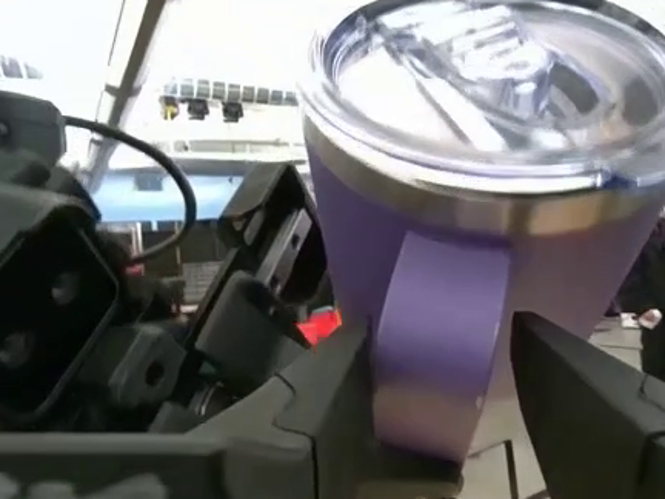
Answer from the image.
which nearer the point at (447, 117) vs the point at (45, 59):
point at (447, 117)
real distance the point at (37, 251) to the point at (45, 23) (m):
4.04
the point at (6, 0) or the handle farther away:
point at (6, 0)
